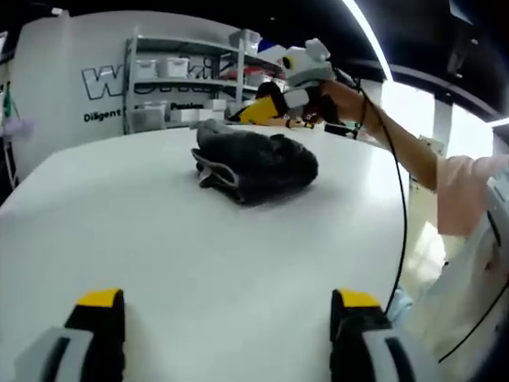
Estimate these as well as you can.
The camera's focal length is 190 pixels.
[request] What's the grey fluffy towel's width? (in inches) Answer in a sentence.
[reply] The estimated width of the grey fluffy towel is 3.6 inches.
[request] longest dimension the grey fluffy towel
(in inches) Answer in a sentence.
[reply] Lengthwise, the grey fluffy towel comes in at around 8.3 inches.
[request] Let me know the depth of the grey fluffy towel. (in inches) Answer in a sentence.
[reply] The distance from the camera to the grey fluffy towel comes out to 9.6 inches.
